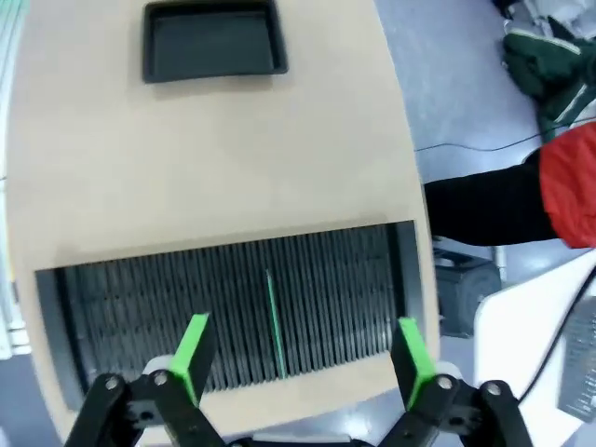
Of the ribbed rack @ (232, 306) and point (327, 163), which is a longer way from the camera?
Point (327, 163) is further.

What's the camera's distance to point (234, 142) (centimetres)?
Somewhere near 41.3 centimetres.

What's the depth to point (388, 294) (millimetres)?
I'd estimate 437 millimetres.

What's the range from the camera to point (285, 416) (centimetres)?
41.5 centimetres.

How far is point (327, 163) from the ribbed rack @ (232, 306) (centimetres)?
approx 22.6 centimetres

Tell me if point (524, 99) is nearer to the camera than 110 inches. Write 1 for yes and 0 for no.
1

